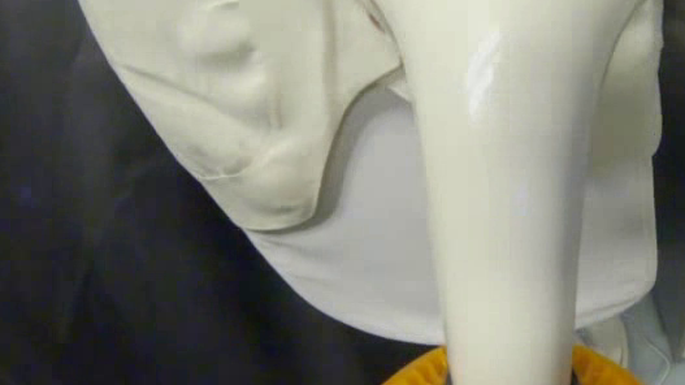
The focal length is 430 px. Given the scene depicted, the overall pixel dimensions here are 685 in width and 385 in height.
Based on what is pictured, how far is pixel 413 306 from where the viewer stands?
0.382 m

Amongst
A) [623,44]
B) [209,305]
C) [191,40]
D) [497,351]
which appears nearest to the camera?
[497,351]

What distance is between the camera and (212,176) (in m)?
0.327

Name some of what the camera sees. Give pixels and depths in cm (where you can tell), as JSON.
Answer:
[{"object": "cream garment steamer", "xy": [511, 154]}, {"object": "plain white garment", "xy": [367, 246], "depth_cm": 34.0}]

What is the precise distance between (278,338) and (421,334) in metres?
0.261

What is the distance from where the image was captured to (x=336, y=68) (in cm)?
22.9

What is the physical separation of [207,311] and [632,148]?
52.1 cm

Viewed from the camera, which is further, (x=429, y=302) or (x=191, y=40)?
(x=429, y=302)

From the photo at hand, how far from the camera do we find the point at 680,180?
0.282 metres

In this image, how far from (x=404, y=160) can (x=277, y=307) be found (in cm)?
41.3

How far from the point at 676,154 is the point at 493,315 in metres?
0.301

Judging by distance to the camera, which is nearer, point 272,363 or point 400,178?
point 400,178

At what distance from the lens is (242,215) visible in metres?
0.351

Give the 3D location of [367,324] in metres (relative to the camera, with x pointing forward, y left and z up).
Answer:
(0.418, -0.017, -0.152)

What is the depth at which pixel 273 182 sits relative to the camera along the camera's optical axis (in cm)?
30.6

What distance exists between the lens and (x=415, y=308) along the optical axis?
15.10 inches

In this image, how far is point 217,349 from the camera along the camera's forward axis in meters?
0.515

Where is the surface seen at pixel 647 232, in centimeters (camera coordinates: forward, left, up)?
(21.7, -18.9, -3.1)
